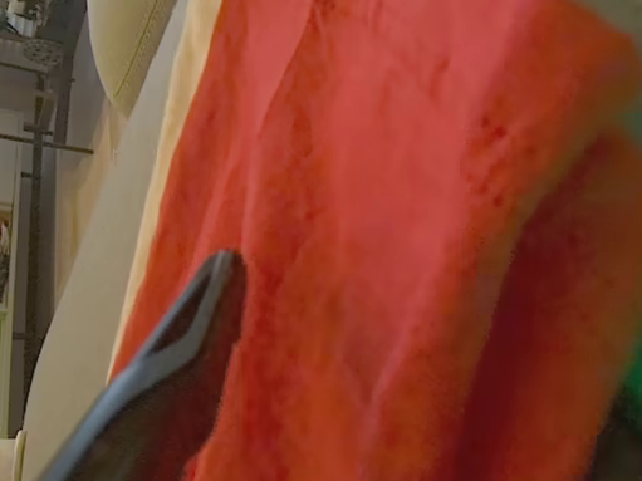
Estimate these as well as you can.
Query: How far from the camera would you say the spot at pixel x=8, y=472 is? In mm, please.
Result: 485 millimeters
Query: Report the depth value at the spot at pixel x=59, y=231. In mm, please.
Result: 2288 millimeters
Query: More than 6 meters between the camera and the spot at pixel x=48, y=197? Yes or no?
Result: no
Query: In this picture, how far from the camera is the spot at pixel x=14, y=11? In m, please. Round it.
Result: 2.40 meters
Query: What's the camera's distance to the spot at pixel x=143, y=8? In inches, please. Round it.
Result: 20 inches
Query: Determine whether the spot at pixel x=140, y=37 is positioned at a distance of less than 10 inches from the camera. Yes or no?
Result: no
